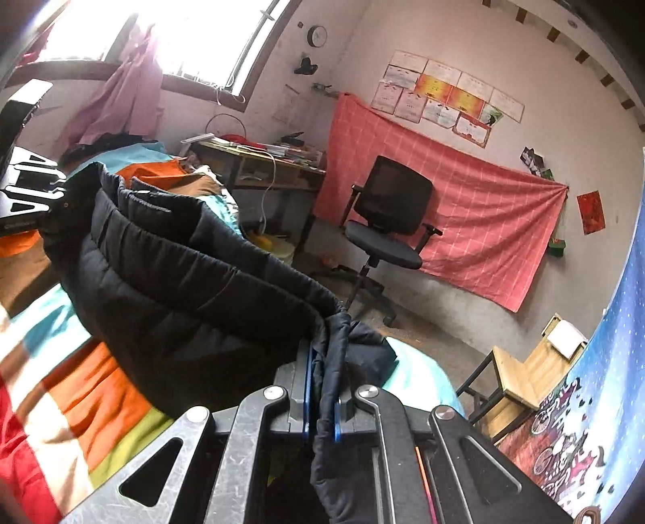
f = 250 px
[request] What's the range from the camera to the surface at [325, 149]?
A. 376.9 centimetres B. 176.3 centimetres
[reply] B.
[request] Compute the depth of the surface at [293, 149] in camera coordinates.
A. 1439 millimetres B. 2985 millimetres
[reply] A.
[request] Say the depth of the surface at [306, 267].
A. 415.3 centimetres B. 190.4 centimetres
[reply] B.
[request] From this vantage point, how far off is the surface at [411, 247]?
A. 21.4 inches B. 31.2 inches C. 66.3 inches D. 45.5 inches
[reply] C.
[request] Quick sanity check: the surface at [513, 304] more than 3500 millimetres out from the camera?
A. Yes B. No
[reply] B.
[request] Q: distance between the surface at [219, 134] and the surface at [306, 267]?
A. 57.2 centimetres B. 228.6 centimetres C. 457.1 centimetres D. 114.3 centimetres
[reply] D.
